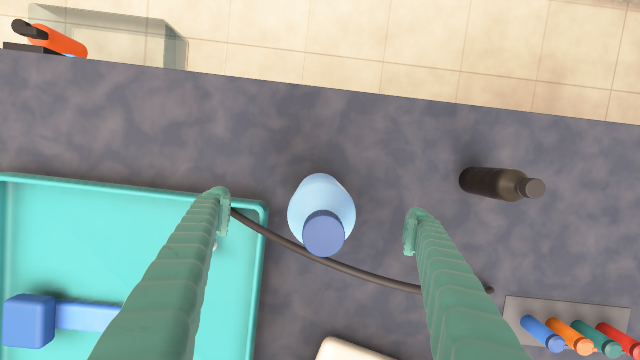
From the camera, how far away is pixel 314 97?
423 mm

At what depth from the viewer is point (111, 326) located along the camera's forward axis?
7.4cm

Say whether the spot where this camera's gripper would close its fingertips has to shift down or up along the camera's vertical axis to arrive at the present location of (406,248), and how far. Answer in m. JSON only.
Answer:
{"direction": "down", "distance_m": 0.025}

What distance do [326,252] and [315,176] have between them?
159mm

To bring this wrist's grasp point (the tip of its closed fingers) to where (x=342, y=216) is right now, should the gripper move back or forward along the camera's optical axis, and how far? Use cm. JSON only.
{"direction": "back", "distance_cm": 5.3}

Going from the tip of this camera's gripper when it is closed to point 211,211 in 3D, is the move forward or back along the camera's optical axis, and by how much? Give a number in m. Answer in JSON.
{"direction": "back", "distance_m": 0.088}

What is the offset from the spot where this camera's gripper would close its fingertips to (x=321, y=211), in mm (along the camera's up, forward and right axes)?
(16, -79, 4)

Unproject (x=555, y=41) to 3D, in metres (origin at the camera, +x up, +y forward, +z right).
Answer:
(0.585, 1.123, 0.994)

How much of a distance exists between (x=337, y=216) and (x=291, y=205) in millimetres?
65

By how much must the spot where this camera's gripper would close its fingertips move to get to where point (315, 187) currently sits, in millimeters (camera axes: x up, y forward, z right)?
(35, -32, -2)

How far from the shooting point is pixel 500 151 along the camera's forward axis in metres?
0.434

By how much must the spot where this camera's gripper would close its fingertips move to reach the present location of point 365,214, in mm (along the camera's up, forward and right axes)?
(-15, 139, 78)

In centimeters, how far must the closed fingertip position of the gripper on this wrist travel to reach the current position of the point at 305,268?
18.1

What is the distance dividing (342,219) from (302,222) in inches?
1.46

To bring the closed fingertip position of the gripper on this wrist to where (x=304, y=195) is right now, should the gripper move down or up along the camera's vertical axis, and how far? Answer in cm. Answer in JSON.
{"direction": "up", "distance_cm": 2.7}

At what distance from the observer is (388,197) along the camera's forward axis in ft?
1.436

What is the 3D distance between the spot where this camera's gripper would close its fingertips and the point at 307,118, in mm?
189

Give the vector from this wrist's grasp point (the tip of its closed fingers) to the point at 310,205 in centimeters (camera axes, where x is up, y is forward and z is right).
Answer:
(1.9, -5.3, -0.6)

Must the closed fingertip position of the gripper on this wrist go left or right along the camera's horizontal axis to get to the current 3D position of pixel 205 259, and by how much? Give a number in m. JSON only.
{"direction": "left", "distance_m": 0.055}

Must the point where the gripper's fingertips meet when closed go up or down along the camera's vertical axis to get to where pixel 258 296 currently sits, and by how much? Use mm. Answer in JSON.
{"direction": "down", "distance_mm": 145}
